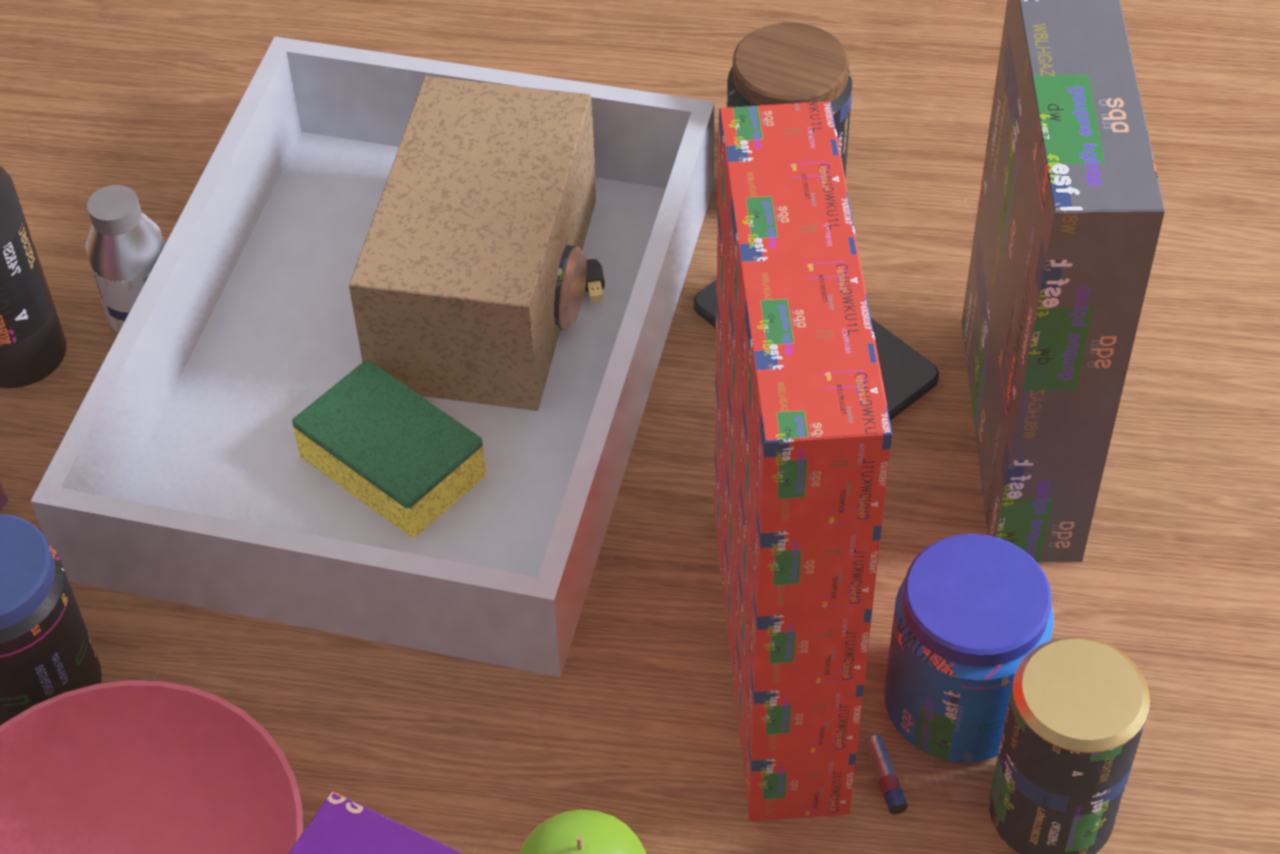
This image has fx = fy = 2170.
From the lens, the box at pixel (x=1057, y=268) is about 1.06 m away.
Measured from the camera, the sponge at pixel (x=390, y=448) is 1.27 m away.
From the look of it, the bottle at pixel (x=120, y=250) is 1.31 m from the camera.
